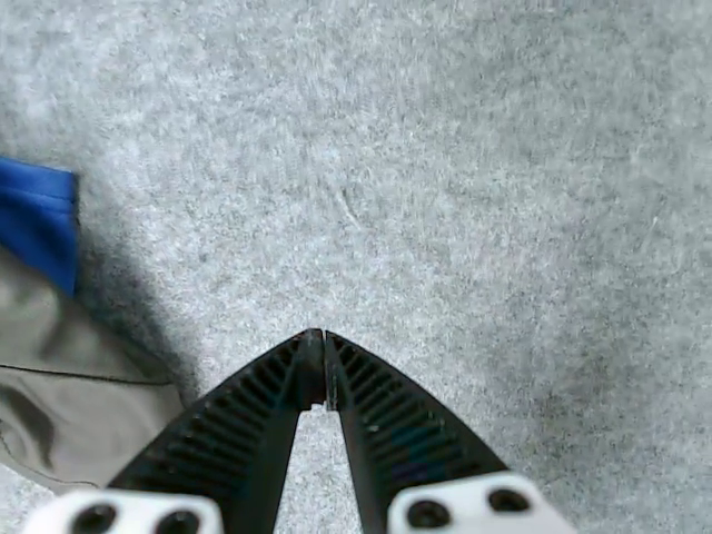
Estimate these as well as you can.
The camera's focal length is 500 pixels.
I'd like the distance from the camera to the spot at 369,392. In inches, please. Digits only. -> 4.2
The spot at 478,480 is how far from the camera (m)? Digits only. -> 0.078
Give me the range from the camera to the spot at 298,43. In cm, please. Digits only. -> 22.1
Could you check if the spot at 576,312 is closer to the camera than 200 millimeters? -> nope
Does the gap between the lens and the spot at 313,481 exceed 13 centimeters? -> yep
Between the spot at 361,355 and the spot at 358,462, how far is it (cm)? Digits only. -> 3.1
